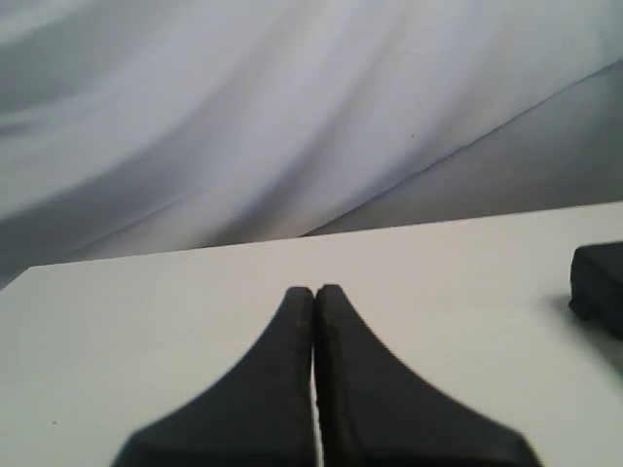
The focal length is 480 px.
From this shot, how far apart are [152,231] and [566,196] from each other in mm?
863

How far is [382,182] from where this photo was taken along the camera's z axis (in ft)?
3.23

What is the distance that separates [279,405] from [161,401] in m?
0.42

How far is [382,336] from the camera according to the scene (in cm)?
47.5

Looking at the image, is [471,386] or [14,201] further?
[14,201]

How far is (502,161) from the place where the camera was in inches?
38.44

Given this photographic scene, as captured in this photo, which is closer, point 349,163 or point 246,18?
point 246,18

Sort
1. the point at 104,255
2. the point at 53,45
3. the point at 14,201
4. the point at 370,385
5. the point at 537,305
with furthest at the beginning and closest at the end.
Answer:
the point at 104,255 > the point at 14,201 > the point at 53,45 > the point at 537,305 > the point at 370,385

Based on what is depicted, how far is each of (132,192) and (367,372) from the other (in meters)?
0.96

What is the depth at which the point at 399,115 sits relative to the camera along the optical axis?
3.059 feet

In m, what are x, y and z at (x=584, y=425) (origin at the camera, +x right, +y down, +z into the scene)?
(0.198, 0.154, 0.349)

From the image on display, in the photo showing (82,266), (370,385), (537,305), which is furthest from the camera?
(82,266)

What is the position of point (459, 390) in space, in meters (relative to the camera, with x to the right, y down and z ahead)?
(0.123, 0.146, 0.396)

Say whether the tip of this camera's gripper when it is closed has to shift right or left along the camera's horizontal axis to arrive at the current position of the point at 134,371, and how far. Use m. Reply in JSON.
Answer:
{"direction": "left", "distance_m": 0.177}

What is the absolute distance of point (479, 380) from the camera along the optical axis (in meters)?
0.40

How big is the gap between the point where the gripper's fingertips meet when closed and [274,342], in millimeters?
35

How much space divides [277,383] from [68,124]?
951mm

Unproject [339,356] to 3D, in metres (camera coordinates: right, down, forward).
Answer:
(0.005, 0.025, 0.082)

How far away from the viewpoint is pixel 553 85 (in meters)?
0.92

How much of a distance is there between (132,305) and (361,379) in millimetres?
586

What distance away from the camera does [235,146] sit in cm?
94.1

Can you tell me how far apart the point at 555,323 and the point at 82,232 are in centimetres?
87.2

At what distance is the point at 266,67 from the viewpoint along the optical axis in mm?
891

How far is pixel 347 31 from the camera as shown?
87.4 cm

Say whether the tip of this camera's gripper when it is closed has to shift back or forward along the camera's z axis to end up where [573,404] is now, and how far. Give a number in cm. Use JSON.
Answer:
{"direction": "forward", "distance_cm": 24.8}

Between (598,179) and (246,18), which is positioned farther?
(598,179)

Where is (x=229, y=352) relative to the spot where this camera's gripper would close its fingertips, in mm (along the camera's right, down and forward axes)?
(-84, 111, 369)
